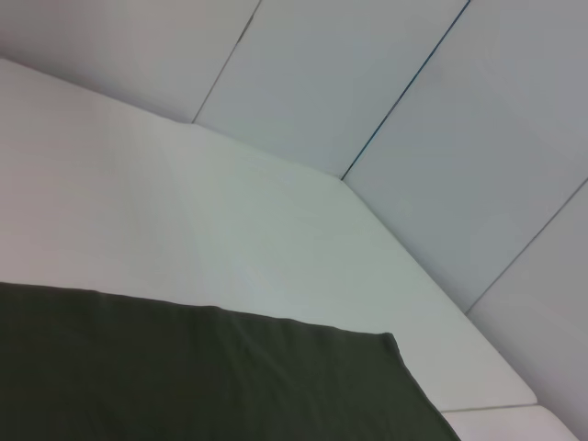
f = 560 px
Please verify whether the lens is less than 100 centimetres from the spot at (175, 64). Write 1 for yes and 0 for no.
1
At what distance from the camera does the spot at (498, 26) appear? Round it.
approximately 104 centimetres
I'm wondering how far the spot at (278, 183) is from the spot at (323, 111). Round it.
approximately 20 centimetres
what depth is the spot at (525, 49) at
Round it.
approximately 100 centimetres
